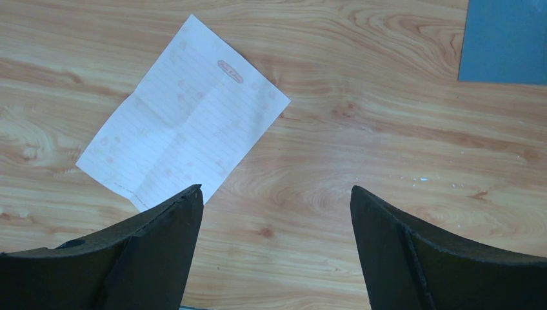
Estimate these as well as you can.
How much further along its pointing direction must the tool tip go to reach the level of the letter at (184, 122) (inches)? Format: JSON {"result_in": 5.7}
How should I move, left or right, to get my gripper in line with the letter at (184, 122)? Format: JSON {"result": "left"}
